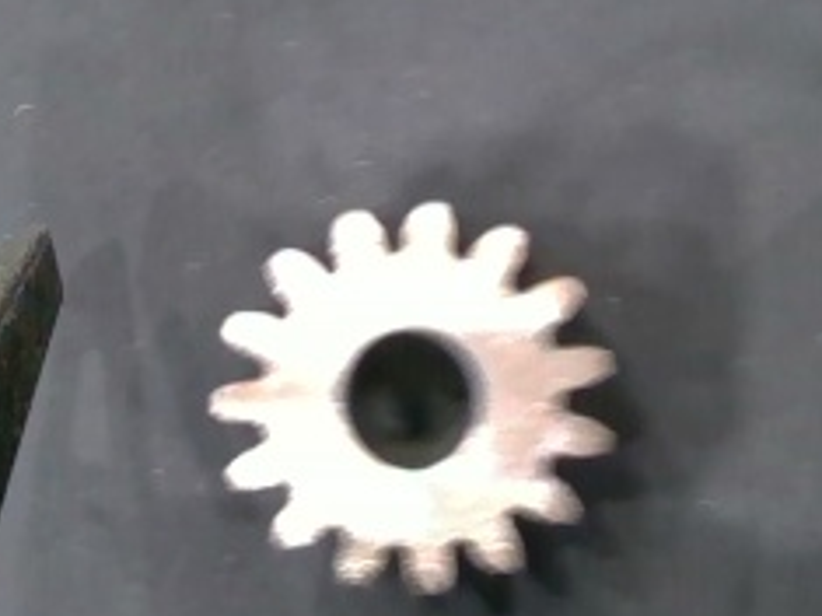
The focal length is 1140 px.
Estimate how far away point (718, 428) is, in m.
0.147
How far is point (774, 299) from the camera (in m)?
0.146
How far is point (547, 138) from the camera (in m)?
0.145
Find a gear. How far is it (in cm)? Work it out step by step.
Pixel: (466, 435)
Edges: (215, 399), (564, 399)
Size in pixels = 564 − 215 = 349 px
True size ≈ 3.8 cm
Depth = focal length × true size ÷ size in pixels = 1140 × 3.8 ÷ 349 = 12.4 cm
